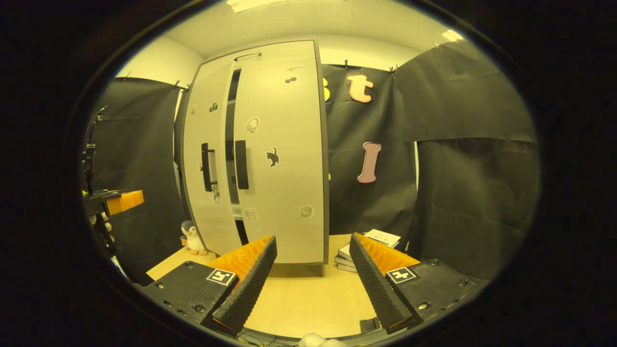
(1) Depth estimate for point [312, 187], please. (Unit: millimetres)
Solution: ~423mm.
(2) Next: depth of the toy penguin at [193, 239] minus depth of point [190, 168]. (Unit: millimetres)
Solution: ~185mm.
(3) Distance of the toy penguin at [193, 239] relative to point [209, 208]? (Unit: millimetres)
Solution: ~450mm.
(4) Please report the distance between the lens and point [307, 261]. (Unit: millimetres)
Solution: ~467mm.
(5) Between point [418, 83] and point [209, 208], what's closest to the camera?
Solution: Point [209, 208].
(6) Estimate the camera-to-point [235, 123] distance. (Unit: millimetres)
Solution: ~365mm.
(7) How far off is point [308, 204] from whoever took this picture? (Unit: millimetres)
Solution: ~428mm.
